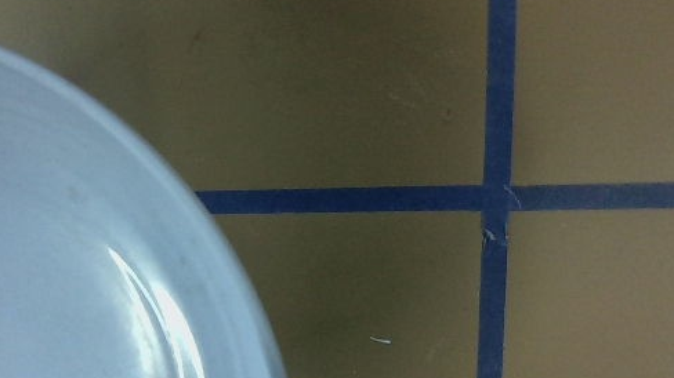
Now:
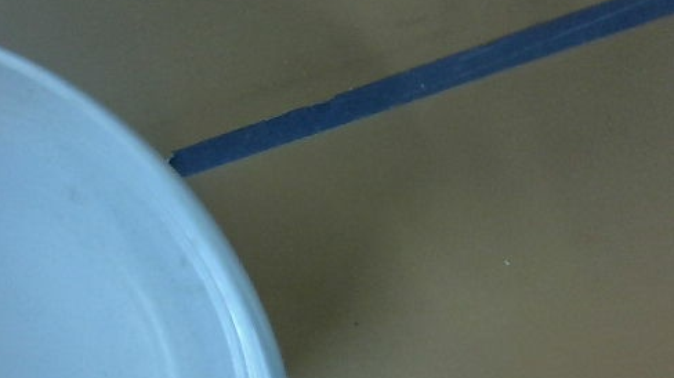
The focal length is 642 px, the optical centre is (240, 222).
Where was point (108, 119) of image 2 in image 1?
moved
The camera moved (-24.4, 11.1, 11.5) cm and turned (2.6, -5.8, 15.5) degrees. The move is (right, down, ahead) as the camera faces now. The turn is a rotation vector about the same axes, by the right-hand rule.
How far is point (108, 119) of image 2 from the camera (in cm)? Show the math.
Same point in image 1: it moved, so can't triangulate
Depth ≈ 17.6 cm
